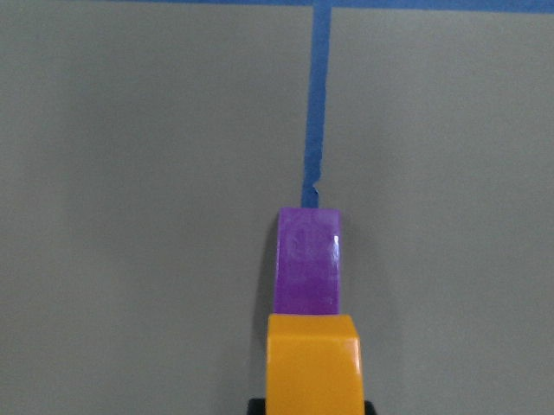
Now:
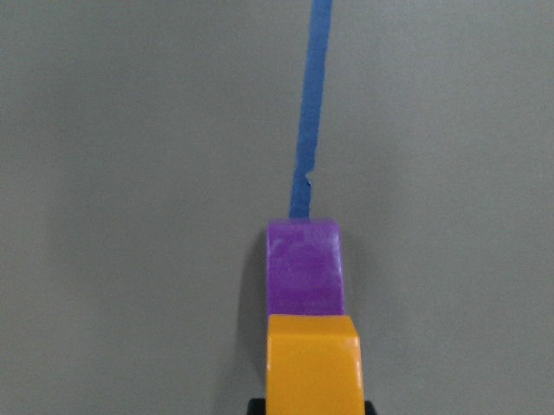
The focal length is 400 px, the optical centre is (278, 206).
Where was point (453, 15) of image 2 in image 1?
[439, 35]
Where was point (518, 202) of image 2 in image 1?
[506, 200]
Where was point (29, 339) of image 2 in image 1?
[81, 336]
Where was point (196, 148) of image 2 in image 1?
[217, 165]
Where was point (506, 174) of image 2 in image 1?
[494, 175]
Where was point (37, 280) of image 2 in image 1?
[86, 285]
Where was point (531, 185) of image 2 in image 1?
[517, 184]
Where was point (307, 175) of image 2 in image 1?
[314, 185]
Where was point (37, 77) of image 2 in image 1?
[78, 111]
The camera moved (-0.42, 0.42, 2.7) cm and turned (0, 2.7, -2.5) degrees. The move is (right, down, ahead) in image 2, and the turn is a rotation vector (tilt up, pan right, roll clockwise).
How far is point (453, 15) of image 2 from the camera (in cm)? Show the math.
Same point in image 1: (439, 35)
Lens distortion: small
Corrected for the turn = (439, 35) rotated by (0, -2.7, 2.5) degrees = (425, 45)
Disparity in y = 45 - 15 = 30 px
Pixels from centre = 45 - 206 = -161 px
Depth = (focal length * move down - pixels from centre * move ahead) / disparity = (400 * 0.42 - (-161) * 2.7) / 30 = (168 - (-434.7)) / 30 = 602.7 / 30 = 20.1 cm
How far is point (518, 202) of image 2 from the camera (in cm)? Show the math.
Same point in image 1: (506, 200)
Lens distortion: small
Corrected for the turn = (506, 200) rotated by (0, -2.7, 2.5) degrees = (482, 209)
Disparity in x = 482 - 518 = -36 px
Pixels from centre = 482 - 278 = 204 px
Depth = (focal length * move right - pixels from centre * move ahead) / disparity = (400 * (-0.42) - 204 * 2.7) / (-36) = (-168 - 550.8) / (-36) = -718.8 / (-36) = 20.0 cm
